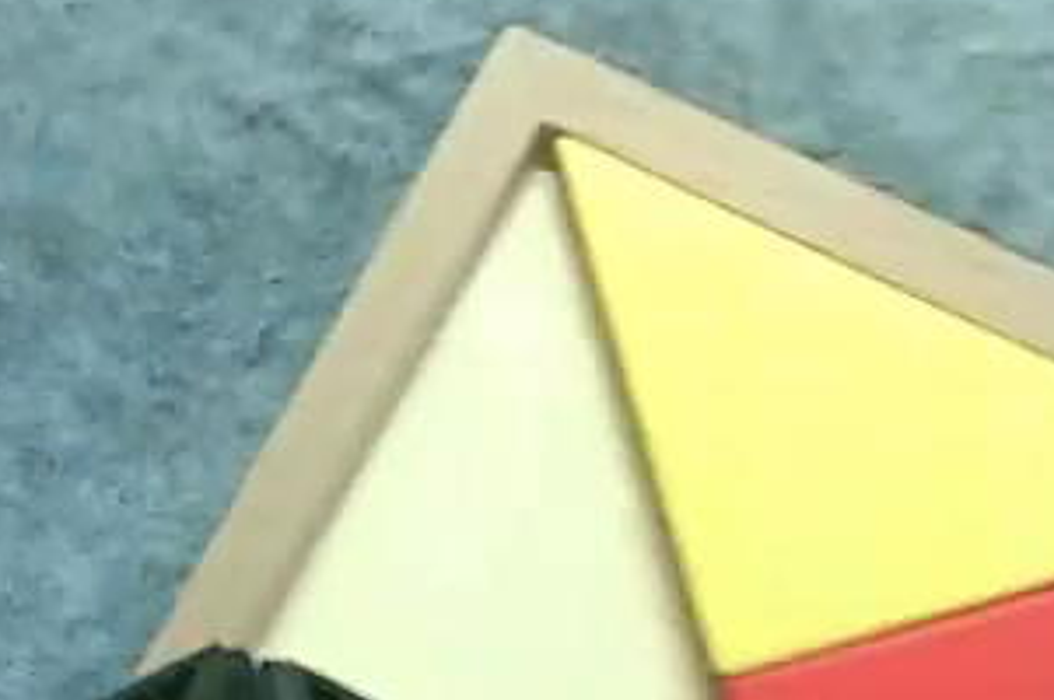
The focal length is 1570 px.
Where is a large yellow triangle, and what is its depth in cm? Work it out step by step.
Pixel: (870, 463)
Edge pixels: (792, 653), (947, 316)
Apparent span = √((947 − 792)² + (653 − 316)²) = 371 px
Actual span ≈ 4.3 cm
Depth = focal length × actual span ÷ apparent span = 1570 × 4.3 ÷ 371 = 18.2 cm
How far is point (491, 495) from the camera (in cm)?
19.7
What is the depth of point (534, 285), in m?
0.199
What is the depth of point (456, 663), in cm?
19.5
